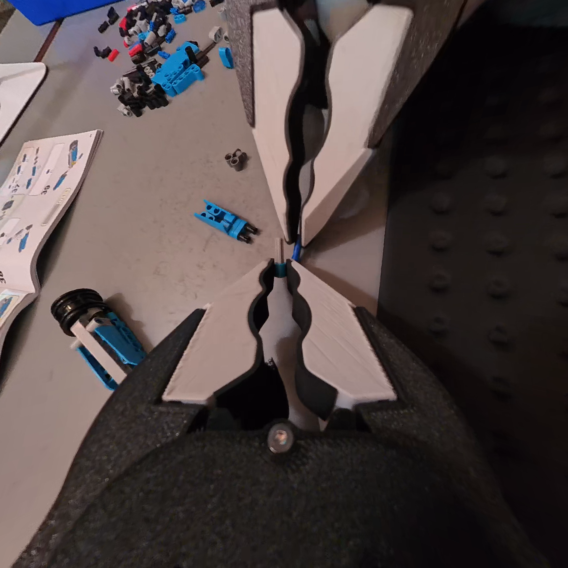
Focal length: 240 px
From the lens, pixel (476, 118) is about 13.5 cm away.
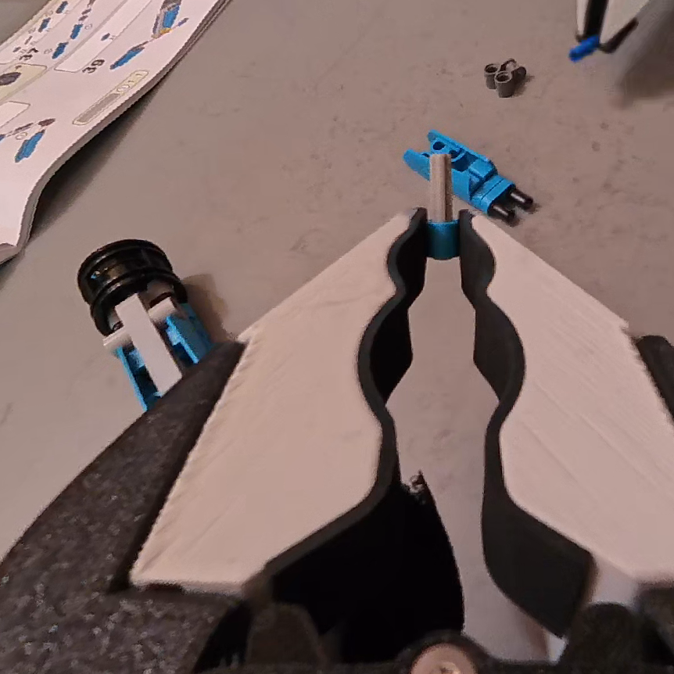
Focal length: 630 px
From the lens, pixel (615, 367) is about 8.4 cm away.
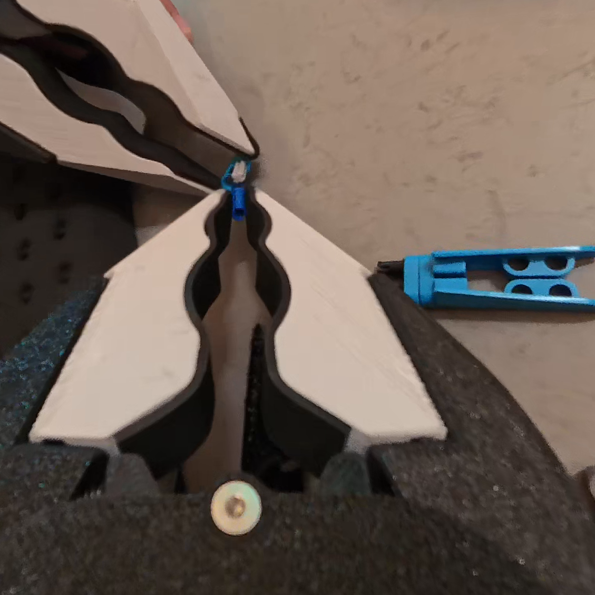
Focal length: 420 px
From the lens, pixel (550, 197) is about 12.6 cm away.
